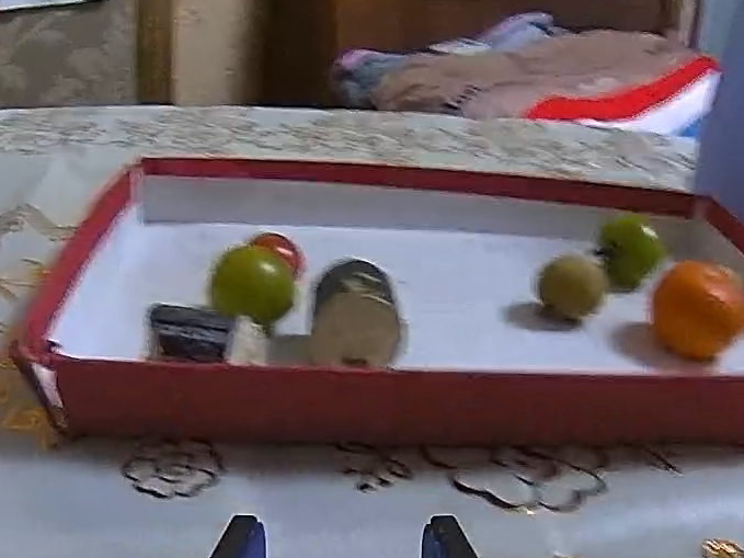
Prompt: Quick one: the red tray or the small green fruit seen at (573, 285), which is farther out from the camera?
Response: small green fruit

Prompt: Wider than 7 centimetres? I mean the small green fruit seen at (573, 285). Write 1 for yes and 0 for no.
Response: 0

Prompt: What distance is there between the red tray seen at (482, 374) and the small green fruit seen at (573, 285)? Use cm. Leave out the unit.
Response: 11.2

